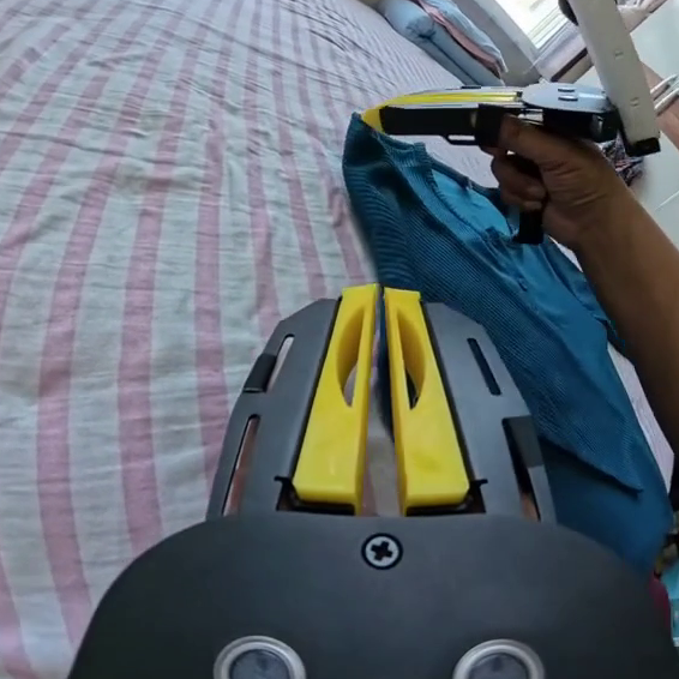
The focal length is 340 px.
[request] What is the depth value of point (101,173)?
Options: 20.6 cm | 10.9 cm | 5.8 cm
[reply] 20.6 cm
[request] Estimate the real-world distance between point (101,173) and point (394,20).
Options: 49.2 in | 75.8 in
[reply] 75.8 in
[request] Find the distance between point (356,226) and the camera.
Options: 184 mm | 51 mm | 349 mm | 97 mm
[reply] 349 mm
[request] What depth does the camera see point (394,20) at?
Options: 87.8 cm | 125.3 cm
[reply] 125.3 cm
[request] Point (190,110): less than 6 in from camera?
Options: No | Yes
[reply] No
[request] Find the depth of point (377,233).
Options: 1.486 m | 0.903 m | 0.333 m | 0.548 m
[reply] 0.333 m
